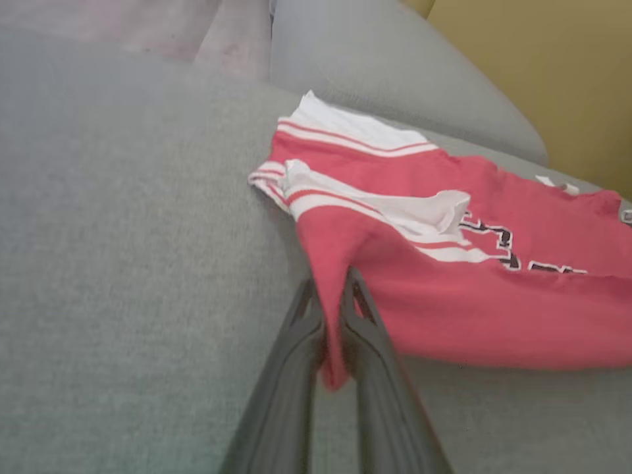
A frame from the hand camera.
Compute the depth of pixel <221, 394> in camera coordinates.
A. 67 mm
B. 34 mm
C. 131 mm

C.

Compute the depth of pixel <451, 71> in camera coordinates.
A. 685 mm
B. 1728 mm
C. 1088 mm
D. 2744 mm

A.

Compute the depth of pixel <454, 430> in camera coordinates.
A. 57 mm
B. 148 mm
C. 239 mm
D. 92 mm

B.

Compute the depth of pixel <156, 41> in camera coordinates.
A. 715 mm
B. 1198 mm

B.

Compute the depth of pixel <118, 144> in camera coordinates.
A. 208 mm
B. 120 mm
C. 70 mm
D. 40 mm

A.

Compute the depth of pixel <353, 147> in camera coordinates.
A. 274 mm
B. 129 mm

A.

